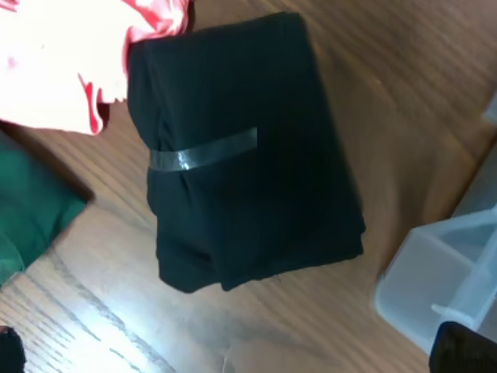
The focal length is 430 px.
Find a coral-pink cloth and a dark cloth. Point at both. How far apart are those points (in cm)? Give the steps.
Coral-pink cloth: at (44, 41), depth ≈ 29.6 cm
Dark cloth: at (257, 212), depth ≈ 26.9 cm
Offset across the image ≈ 18.7 cm
Depth offset = 29.6 − 26.9 = 2.7 cm
Total distance = √(offset across the image² + depth offset²) = √(18.7² + 2.7²) = 18.9 cm
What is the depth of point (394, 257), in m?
0.32
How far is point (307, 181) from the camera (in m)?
0.28
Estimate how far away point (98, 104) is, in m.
0.32
